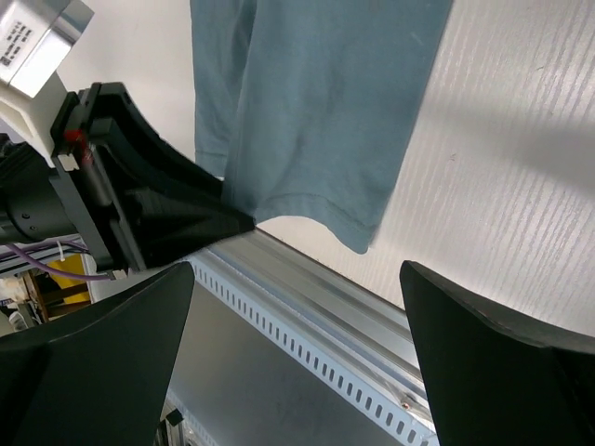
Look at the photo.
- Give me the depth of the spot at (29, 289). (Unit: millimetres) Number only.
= 1961
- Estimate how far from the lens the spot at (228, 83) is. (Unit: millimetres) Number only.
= 327
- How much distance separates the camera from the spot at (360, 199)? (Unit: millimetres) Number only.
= 268
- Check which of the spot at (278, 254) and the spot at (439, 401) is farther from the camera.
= spot at (278, 254)
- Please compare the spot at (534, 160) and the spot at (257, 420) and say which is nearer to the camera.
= spot at (534, 160)
